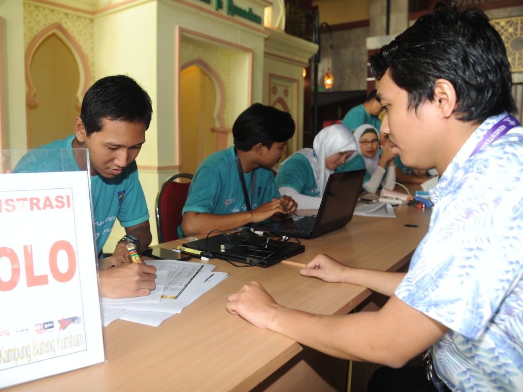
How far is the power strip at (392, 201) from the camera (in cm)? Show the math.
Opposite edges: (378, 199), (406, 203)
Actual span across the view ≈ 21.9 cm
Span in the image = √((406 − 378)² + (203 − 199)²) = 28 px
Focal length ≈ 420 px
Depth = focal length × actual span ÷ span in the image = 420 × 21.9 ÷ 28 = 328.5 cm
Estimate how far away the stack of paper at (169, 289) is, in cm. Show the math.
Opposite edges: (104, 325), (227, 274)
Actual span across the view ≈ 39.0 cm
Span in the image = √((227 − 104)² + (325 − 274)²) = 133 px
Depth = focal length × actual span ÷ span in the image = 420 × 39.0 ÷ 133 = 123.2 cm
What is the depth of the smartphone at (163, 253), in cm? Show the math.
Opposite edges: (141, 255), (190, 257)
Actual span across the view ≈ 19.8 cm
Span in the image = √((190 − 141)² + (257 − 255)²) = 49 px
Depth = focal length × actual span ÷ span in the image = 420 × 19.8 ÷ 49 = 169.7 cm
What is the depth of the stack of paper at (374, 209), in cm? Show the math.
Opposite edges: (354, 208), (394, 210)
Actual span across the view ≈ 26.7 cm
Span in the image = √((394 − 354)² + (210 − 208)²) = 40 px
Depth = focal length × actual span ÷ span in the image = 420 × 26.7 ÷ 40 = 280.4 cm
